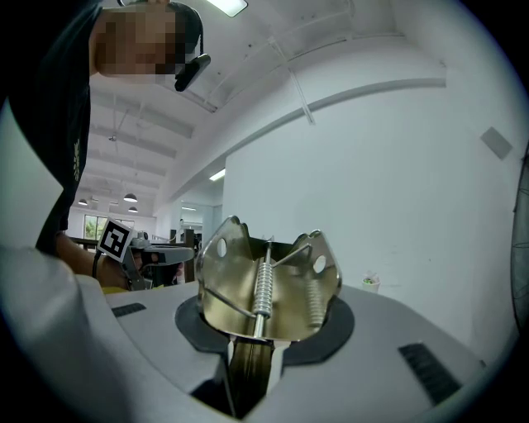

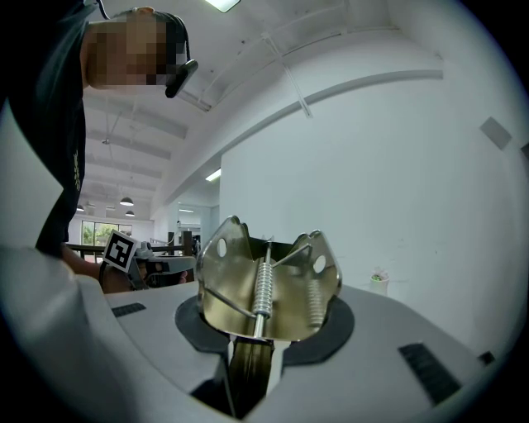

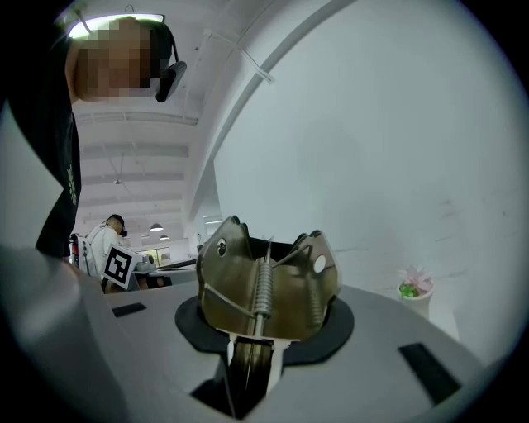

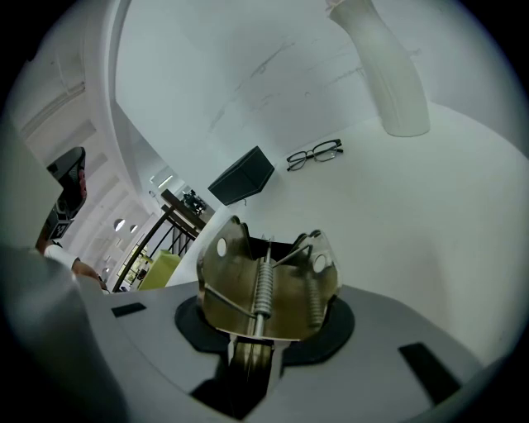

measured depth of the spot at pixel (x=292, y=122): 1.1 feet
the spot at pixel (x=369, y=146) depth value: 0.6 feet
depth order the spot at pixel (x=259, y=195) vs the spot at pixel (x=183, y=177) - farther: The spot at pixel (x=183, y=177)
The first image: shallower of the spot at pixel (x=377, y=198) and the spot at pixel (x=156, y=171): The spot at pixel (x=377, y=198)
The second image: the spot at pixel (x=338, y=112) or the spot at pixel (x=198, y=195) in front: The spot at pixel (x=338, y=112)
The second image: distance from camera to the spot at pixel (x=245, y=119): 3.7 feet
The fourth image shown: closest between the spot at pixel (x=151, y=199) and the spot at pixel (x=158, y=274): The spot at pixel (x=158, y=274)
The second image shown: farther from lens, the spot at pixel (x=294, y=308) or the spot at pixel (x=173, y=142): The spot at pixel (x=173, y=142)
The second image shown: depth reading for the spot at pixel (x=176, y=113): 6.2 feet
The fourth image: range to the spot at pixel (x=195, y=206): 17.5 feet
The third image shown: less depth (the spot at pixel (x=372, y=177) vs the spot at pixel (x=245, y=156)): The spot at pixel (x=372, y=177)
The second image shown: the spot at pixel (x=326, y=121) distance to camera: 2.2 feet
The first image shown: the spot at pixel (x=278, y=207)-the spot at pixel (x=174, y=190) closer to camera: The spot at pixel (x=278, y=207)
